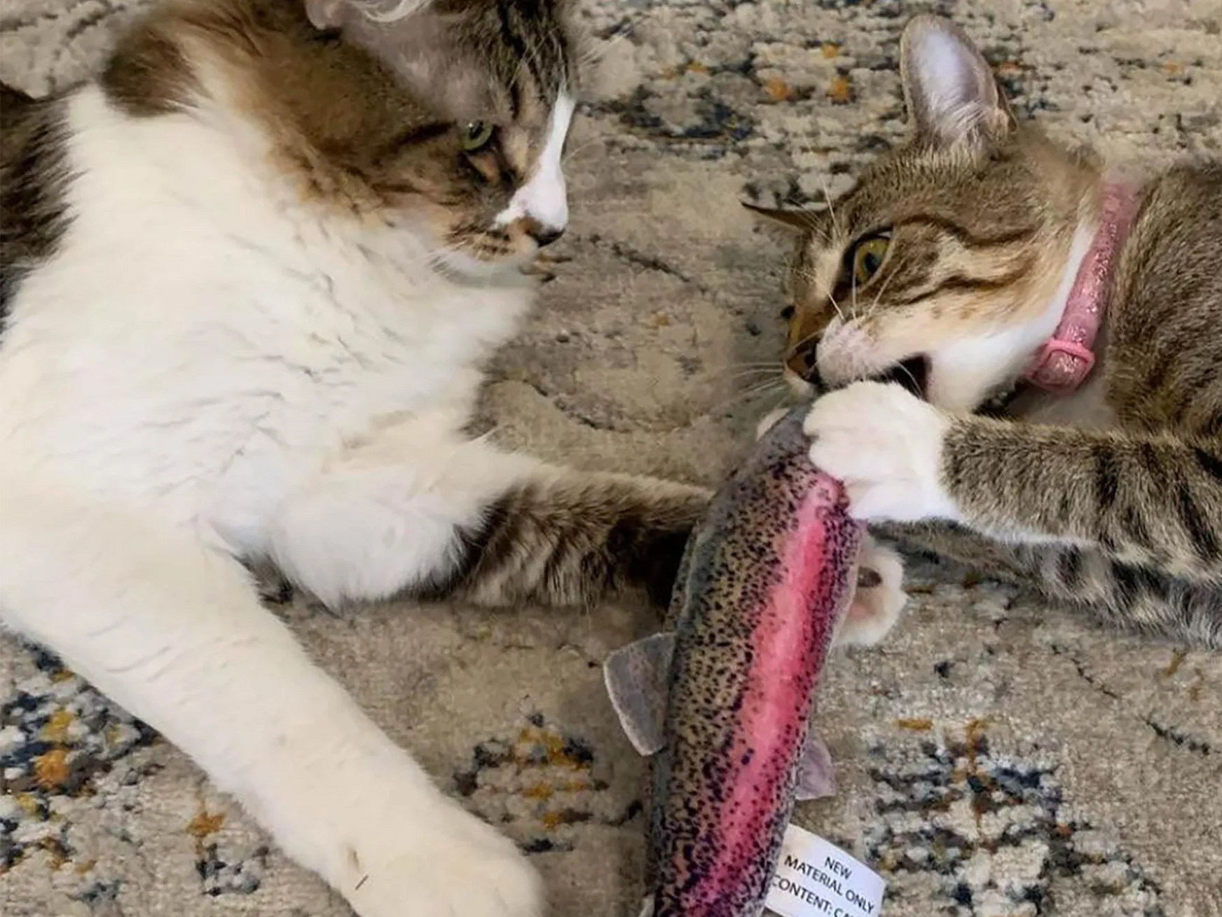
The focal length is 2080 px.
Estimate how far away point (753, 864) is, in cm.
56.9
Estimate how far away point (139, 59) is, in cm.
70.0
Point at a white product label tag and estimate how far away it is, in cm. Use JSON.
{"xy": [827, 892], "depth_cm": 61.5}
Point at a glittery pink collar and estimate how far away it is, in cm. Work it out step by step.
Location: (1085, 299)
Endpoints: (1050, 391), (1129, 184)
Apparent size = √((1129 - 1050)² + (391 - 184)²) = 222 px
Physical size ≈ 7.8 cm
Distance from the camera = focal length × physical size / apparent size = 2080 × 7.8 / 222 = 73.1 cm
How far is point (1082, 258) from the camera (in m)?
0.74
